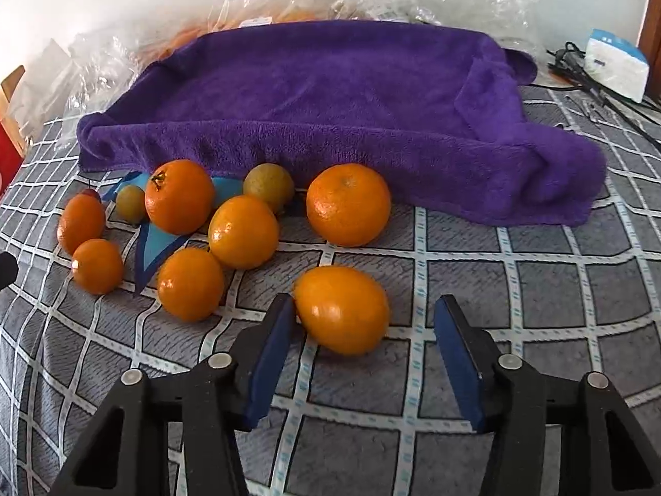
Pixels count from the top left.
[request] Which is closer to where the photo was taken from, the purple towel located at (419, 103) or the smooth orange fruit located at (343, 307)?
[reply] The smooth orange fruit.
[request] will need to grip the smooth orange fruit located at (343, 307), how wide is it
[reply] 3.8 cm.
